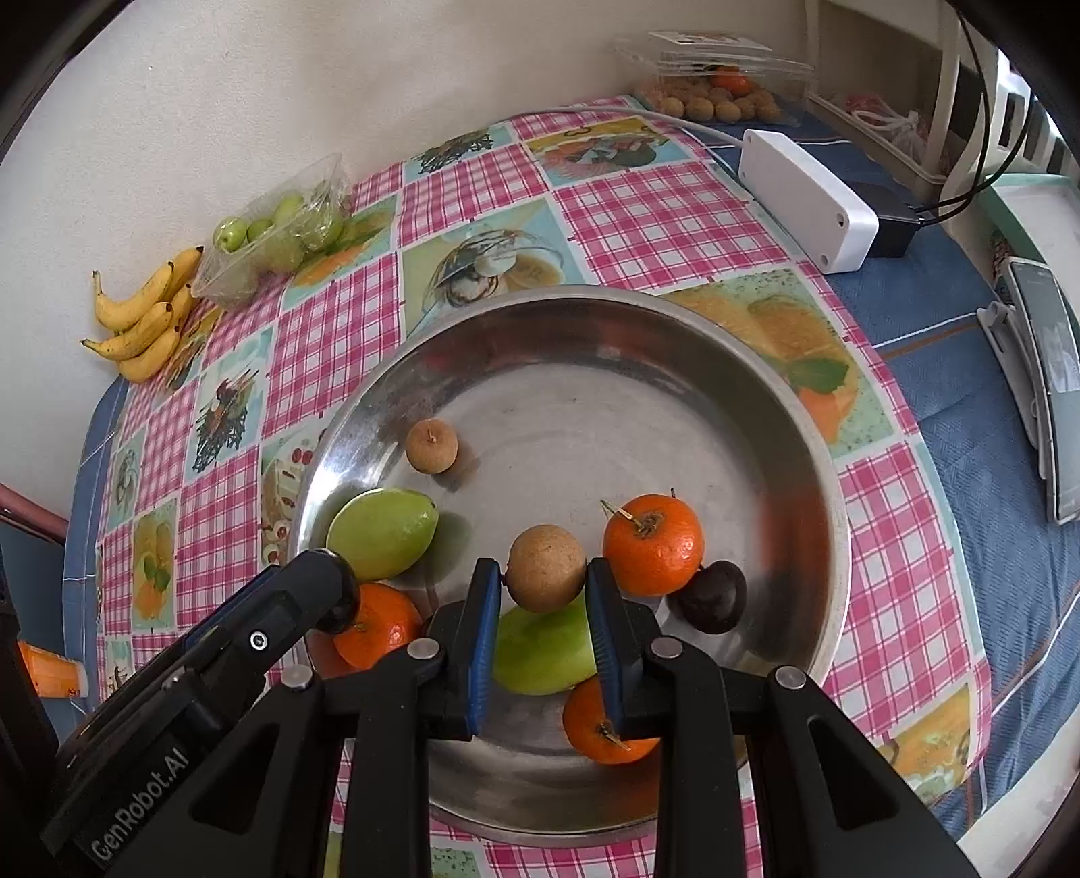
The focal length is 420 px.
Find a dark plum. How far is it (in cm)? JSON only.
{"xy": [711, 597], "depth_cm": 13.4}
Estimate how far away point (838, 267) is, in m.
0.177
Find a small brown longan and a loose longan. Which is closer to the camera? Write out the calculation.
Small brown longan: at (545, 569), depth ≈ 11.3 cm
Loose longan: at (432, 445), depth ≈ 18.2 cm
Depths: 11.3 < 18.2
Closer to the camera: small brown longan
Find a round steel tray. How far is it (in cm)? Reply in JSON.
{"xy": [802, 445], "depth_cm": 13.0}
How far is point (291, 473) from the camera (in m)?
0.227
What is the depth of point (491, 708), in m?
0.155
